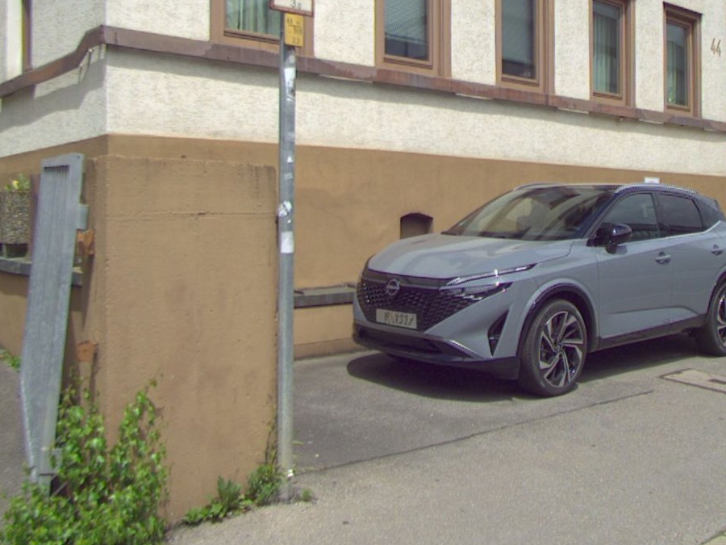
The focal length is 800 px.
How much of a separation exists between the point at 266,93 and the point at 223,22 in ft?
2.30

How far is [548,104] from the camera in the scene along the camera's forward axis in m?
9.72

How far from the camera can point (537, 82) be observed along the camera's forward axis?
32.1 ft

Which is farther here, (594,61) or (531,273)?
(594,61)

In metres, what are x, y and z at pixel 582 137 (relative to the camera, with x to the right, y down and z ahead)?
(2.87, -1.69, 10.20)

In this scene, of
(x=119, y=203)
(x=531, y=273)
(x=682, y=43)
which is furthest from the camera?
(x=682, y=43)

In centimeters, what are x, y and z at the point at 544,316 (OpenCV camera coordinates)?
(132, 31, 579)

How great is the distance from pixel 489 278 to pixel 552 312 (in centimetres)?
55

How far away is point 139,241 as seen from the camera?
11.4 ft

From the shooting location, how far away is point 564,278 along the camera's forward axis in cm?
591

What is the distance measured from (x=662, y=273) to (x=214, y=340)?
381 cm

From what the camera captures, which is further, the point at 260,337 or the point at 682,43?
the point at 682,43

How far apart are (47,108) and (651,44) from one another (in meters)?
8.08

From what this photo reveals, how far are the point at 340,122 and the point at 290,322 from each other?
1.98 m

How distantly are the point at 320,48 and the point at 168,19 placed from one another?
155 centimetres

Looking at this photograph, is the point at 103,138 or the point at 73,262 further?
the point at 103,138

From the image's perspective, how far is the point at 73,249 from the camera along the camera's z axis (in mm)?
3390

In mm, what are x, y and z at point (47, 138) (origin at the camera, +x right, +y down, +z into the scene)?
(-2934, -1205, 7590)

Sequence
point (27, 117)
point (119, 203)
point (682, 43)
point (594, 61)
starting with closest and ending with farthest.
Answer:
point (119, 203) < point (27, 117) < point (594, 61) < point (682, 43)

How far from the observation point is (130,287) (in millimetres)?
3452

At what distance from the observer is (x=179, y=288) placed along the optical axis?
3.57 metres

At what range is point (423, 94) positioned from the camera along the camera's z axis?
8453 millimetres

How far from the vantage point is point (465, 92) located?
884cm
